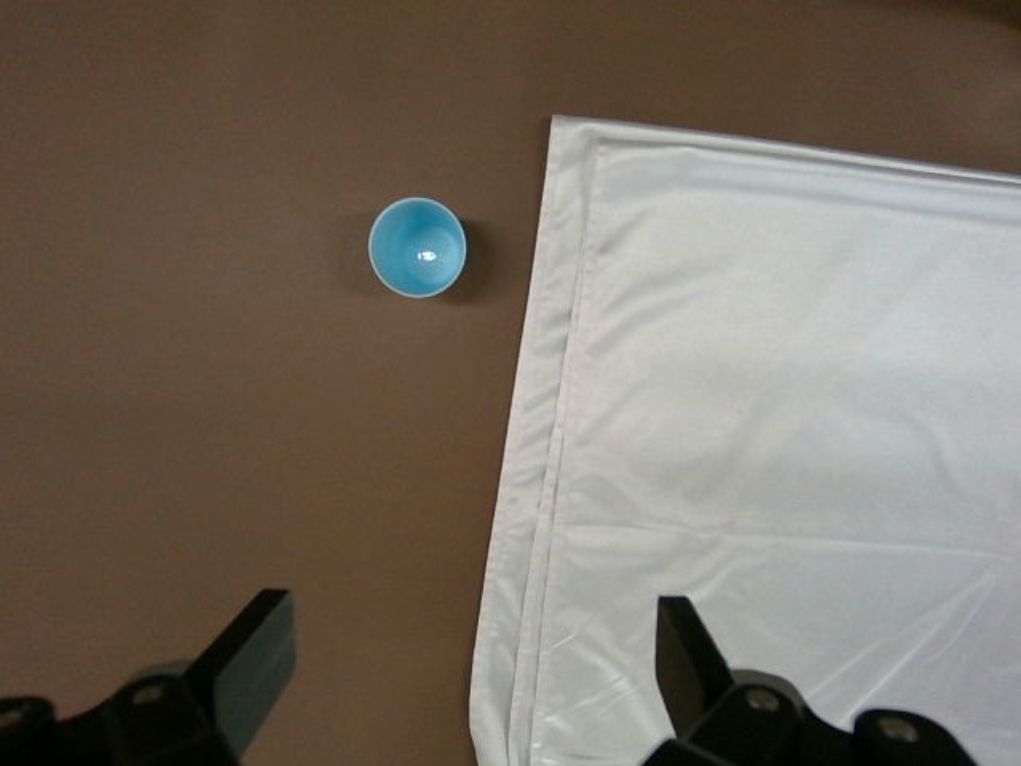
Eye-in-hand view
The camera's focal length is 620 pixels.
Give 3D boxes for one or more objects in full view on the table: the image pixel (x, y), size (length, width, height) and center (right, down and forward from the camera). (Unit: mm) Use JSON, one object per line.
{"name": "blue cup", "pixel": [417, 248], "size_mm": [75, 75, 59], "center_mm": [-78, -114, 536]}

